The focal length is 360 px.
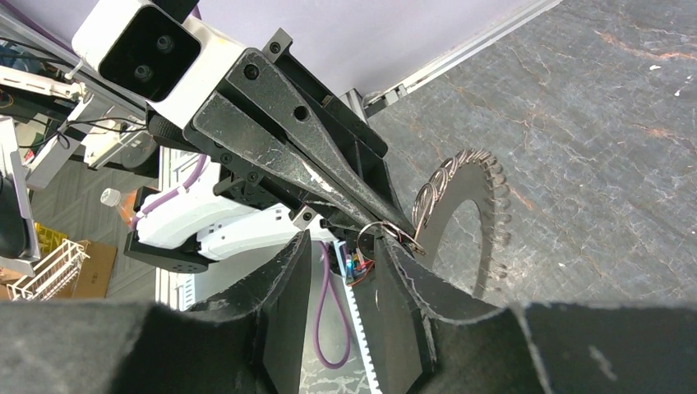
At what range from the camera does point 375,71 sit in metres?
0.692

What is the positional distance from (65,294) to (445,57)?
2.601 meters

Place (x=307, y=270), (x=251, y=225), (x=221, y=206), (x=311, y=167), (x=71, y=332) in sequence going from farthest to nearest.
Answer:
(x=251, y=225) → (x=221, y=206) → (x=311, y=167) → (x=307, y=270) → (x=71, y=332)

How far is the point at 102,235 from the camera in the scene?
2528mm

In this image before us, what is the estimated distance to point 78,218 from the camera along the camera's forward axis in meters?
2.815

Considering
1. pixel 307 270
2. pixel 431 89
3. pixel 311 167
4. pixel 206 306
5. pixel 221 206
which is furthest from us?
pixel 431 89

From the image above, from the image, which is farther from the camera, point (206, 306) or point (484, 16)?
point (484, 16)

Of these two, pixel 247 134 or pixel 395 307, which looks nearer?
pixel 395 307

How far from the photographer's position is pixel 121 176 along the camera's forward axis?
2.691 metres

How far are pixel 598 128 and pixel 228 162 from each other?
19.09 inches

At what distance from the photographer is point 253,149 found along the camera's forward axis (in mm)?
178

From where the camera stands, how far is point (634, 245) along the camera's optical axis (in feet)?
1.319

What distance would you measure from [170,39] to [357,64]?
1.766 feet

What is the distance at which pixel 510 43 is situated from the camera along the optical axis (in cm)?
57.6

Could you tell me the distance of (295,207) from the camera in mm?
232

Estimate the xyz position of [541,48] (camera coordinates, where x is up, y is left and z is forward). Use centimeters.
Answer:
(23.3, -30.1, 54.6)

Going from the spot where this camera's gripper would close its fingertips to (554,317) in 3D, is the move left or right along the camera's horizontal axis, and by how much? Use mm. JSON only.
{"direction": "right", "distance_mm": 21}

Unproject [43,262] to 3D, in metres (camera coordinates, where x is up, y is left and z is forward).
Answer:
(-0.400, 1.893, 2.195)

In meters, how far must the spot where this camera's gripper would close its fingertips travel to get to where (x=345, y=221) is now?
0.054

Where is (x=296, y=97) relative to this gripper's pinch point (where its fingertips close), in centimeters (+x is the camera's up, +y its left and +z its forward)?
(6.7, 2.4, 2.7)

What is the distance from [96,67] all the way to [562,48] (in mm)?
597

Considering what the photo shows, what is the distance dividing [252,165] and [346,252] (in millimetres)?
408

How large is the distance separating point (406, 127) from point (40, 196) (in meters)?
4.112

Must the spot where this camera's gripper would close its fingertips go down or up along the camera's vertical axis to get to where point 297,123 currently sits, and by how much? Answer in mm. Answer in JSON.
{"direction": "up", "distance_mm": 54}

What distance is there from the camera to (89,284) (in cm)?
223.9

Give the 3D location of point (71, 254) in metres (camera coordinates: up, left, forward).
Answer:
(-0.367, 1.779, 2.279)

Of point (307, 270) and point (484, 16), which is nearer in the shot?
point (307, 270)
